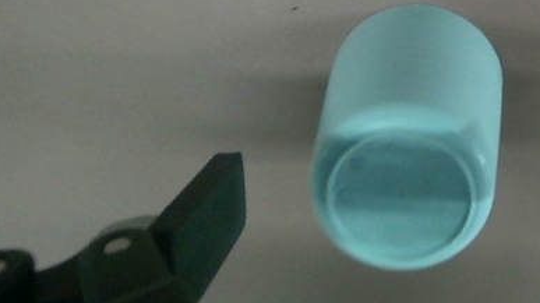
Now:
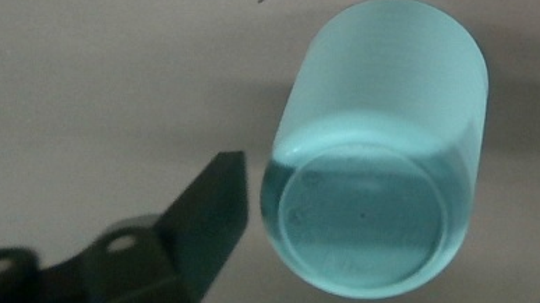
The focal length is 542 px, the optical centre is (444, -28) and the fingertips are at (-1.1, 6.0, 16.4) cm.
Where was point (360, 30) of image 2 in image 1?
[390, 33]
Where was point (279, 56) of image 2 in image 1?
[312, 59]
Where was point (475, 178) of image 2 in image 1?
[496, 162]
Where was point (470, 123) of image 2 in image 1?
[491, 114]
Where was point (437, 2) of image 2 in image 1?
[456, 8]
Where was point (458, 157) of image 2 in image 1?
[482, 143]
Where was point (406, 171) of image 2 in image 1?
[439, 156]
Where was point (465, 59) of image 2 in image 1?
[484, 58]
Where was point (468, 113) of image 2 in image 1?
[488, 105]
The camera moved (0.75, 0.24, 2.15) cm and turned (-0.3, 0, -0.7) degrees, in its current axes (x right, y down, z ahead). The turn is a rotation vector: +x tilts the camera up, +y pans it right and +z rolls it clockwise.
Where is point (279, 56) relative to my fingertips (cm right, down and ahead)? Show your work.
In image 1: (312, 59)
Lens distortion: small
Corrected for the turn = (312, 59) rotated by (0.3, 0, 0.7) degrees = (311, 54)
Disparity in x = 311 - 279 = 32 px
Pixels from centre = 311 - 444 = -133 px
Depth = (focal length * move right - pixels from centre * move ahead) / disparity = (542 * 0.75 - (-133) * 2.15) / 32 = (406.5 - (-285.95)) / 32 = 692.45 / 32 = 21.6 cm
Right of the camera = (x - centre x) * depth / focal length = (279 - 444) * 21.6 / 542 = -6.6 cm
Down from the camera = (y - centre y) * depth / focal length = (56 - (-28)) * 21.6 / 542 = 3.3 cm
From the fingertips = (right, down, depth) - fingertips = (-6.6, 3.3, 21.6) - (-1.1, 6.0, 16.4) = (-5.5, -2.7, 5.2) cm
If I closed now, would that point be between the fingertips? no
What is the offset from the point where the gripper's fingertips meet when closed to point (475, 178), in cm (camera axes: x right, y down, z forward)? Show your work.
In image 1: (496, 162)
Lens distortion: small
Corrected for the turn = (496, 162) rotated by (0.3, 0, 0.7) degrees = (494, 159)
Disparity in x = 494 - 475 = 19 px
Pixels from centre = 494 - 444 = 50 px
Depth = (focal length * move right - pixels from centre * move ahead) / disparity = (542 * 0.75 - 50 * 2.15) / 19 = (406.5 - 107.5) / 19 = 299 / 19 = 15.7 cm
Right of the camera = (x - centre x) * depth / focal length = (475 - 444) * 15.7 / 542 = 0.9 cm
Down from the camera = (y - centre y) * depth / focal length = (178 - (-28)) * 15.7 / 542 = 6.0 cm
From the fingertips = (right, down, depth) - fingertips = (0.9, 6.0, 15.7) - (-1.1, 6.0, 16.4) = (2.0, 0.0, -0.7) cm
If I closed now, would that point be between the fingertips? yes
